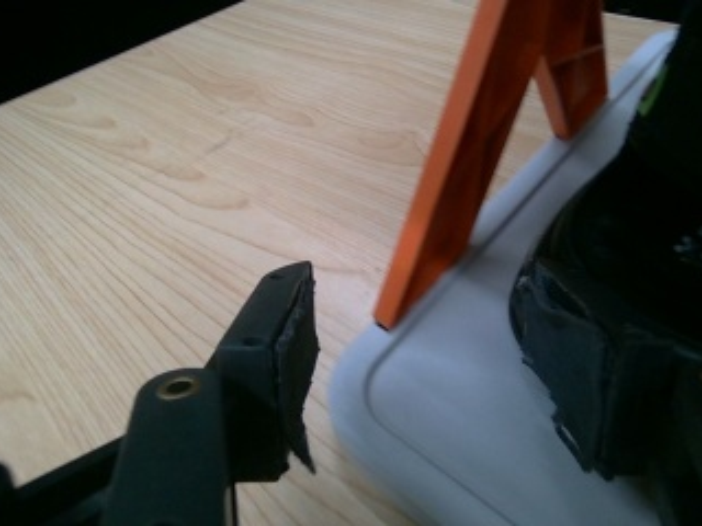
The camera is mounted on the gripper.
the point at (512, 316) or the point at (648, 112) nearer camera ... the point at (648, 112)
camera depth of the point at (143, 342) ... 16 centimeters
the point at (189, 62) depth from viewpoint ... 31 centimeters
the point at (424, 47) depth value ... 28 centimeters
